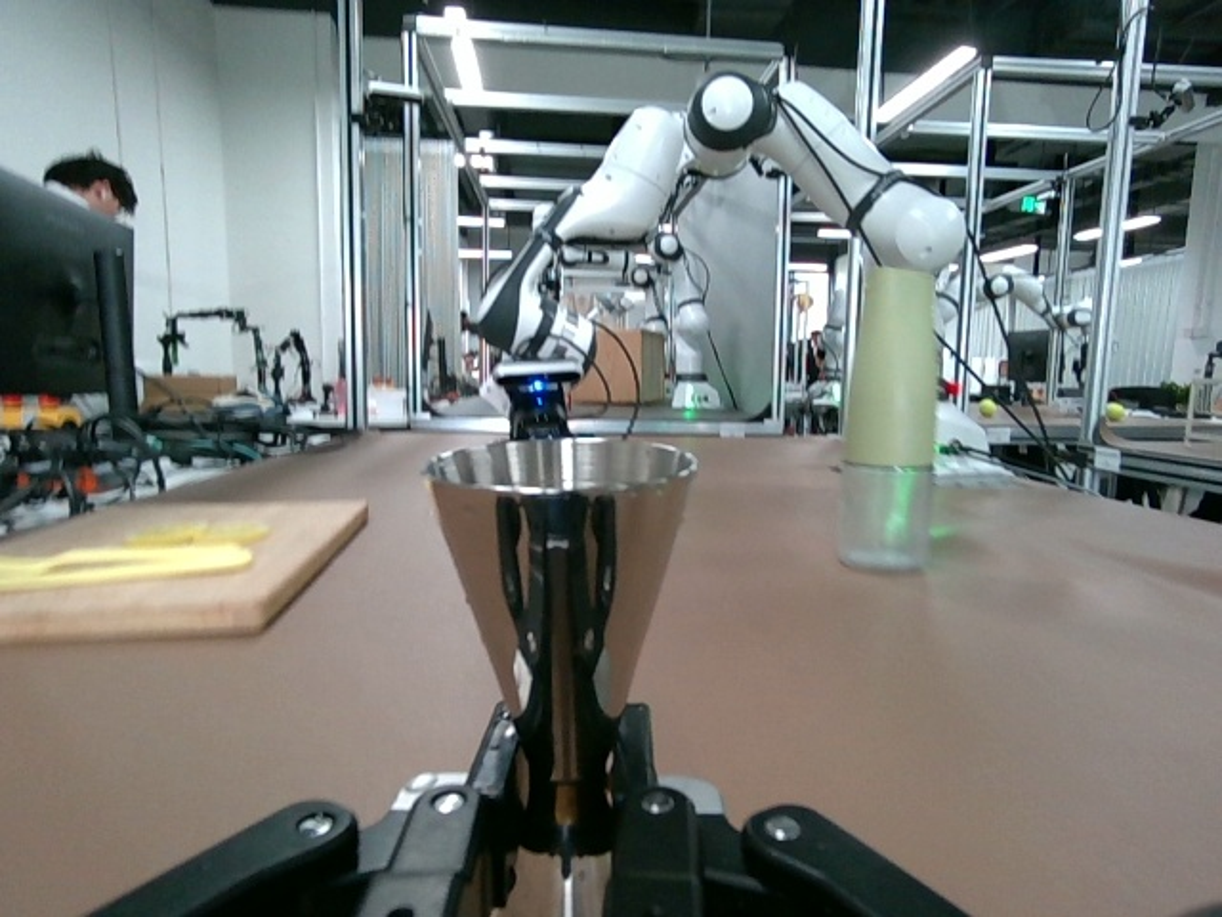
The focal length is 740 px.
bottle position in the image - (888, 419)
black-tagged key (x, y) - can't see any black-tagged key
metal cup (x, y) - (558, 566)
